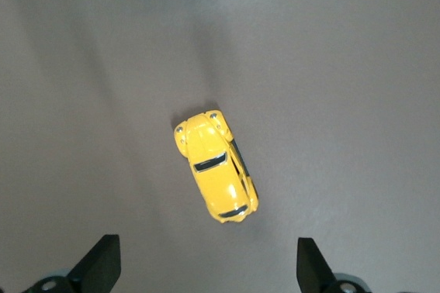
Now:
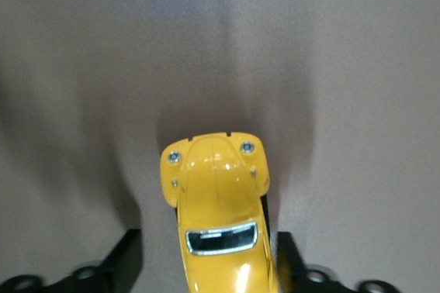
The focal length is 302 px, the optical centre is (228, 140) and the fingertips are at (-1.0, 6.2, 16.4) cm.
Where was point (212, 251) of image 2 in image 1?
[206, 169]
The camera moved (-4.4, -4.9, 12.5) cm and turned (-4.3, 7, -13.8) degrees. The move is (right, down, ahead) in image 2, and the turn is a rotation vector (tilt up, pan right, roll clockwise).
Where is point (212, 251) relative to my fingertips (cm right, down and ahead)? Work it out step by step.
In image 1: (206, 169)
Lens distortion: small
Corrected for the turn = (206, 169) rotated by (4.3, -7, 13.8) degrees = (165, 136)
Disparity in y = 136 - 251 = -115 px
Pixels from centre = 136 - 140 = -4 px
Depth = (focal length · move down - pixels from centre · move ahead) / disparity = (302 · (-4.9) - (-4) · 12.5) / (-115) = (-1479.8 - (-50)) / (-115) = -1429.8 / (-115) = 12.4 cm
Right of the camera = (x - centre x) · depth / focal length = (212 - 228) · 12.4 / 302 = -0.7 cm
Down from the camera = (y - centre y) · depth / focal length = (251 - 140) · 12.4 / 302 = 4.6 cm
Offset = (right, down, depth) - fingertips = (-0.7, 4.6, 12.4) - (-1.0, 6.2, 16.4) = (0.3, -1.6, -4.0) cm
Would the fingertips close on that exact spot? no
